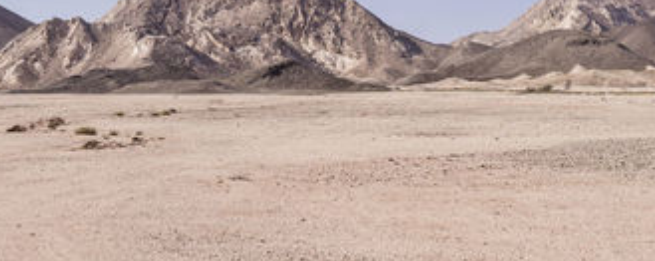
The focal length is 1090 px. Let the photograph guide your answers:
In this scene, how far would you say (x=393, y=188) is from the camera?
21.9 meters

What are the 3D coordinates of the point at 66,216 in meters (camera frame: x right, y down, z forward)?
(-4.41, 1.44, 18.78)

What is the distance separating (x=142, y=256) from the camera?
15154 millimetres

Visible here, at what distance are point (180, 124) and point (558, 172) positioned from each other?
2413 centimetres

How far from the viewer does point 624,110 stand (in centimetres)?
5229

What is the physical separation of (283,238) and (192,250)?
5.11 ft

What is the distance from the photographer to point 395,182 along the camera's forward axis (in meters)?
22.8

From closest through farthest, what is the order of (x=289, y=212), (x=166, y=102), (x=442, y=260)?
(x=442, y=260)
(x=289, y=212)
(x=166, y=102)

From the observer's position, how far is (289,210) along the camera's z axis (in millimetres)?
19248

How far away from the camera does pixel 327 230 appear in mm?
17149

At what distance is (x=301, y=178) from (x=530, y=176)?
16.2ft

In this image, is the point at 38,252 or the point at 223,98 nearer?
the point at 38,252

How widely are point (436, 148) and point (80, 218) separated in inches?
548

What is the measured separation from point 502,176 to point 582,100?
4361cm

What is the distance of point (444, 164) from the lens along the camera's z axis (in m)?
25.6

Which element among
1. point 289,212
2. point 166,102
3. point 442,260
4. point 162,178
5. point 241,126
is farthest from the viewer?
point 166,102

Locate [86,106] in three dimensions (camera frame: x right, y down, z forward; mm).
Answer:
(-14976, -1506, 68738)

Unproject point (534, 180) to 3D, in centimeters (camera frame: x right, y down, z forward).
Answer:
(436, 105, 2297)

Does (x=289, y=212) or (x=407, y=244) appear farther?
(x=289, y=212)

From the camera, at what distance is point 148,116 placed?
52.9 meters

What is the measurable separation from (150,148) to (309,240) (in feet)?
56.4

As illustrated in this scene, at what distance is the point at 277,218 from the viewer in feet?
60.4

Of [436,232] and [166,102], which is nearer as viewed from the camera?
[436,232]
